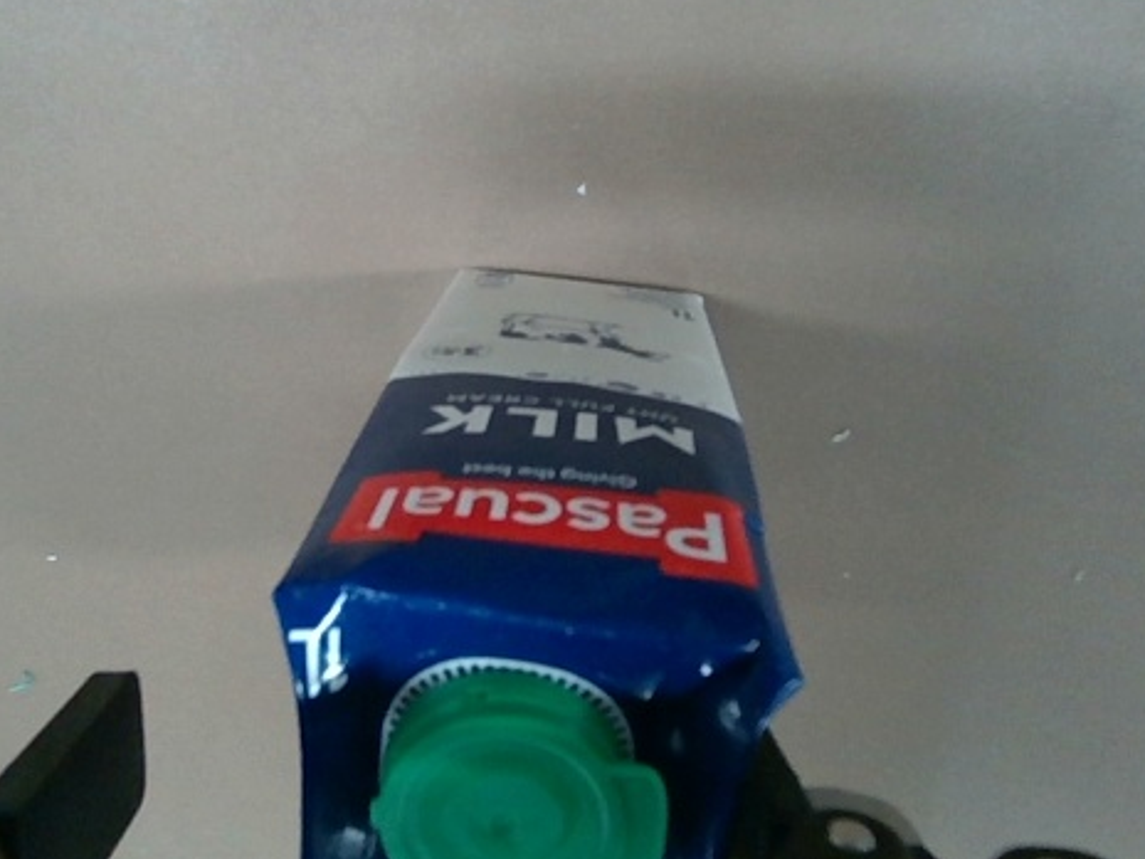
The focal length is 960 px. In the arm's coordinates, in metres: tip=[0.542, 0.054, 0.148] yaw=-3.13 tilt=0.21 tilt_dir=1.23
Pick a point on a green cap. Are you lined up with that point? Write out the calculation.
Green cap: pixel (514, 813)
Where the gripper would land: (416, 735)
Error right in the image ~ 0.018 m
Error up in the image ~ 0.022 m, after correcting for the viewing angle (in raw pixels, the point is below the landing spot)
Image right, in the arm's axes = (cos(yaw), sin(yaw)) = (cos(-3.13), sin(-3.13)) = (-1.000, -0.012)
Image up, in the arm's axes = (-sin(yaw), cos(yaw)) = (0.012, -1.000)
Move = error right * image right + error up * image up = 0.018 * (-1.000, -0.012) + 0.022 * (0.012, -1.000) = (-0.018, -0.022) m
New position = tip + move = (0.542, 0.054) + (-0.018, -0.022) = (0.524, 0.032) m
Distance to move = sqrt((-0.018)**2 + (-0.022)**2) = 0.028 m
Lined up (within 0.02 m)? 0.028 >= 0.02, so no
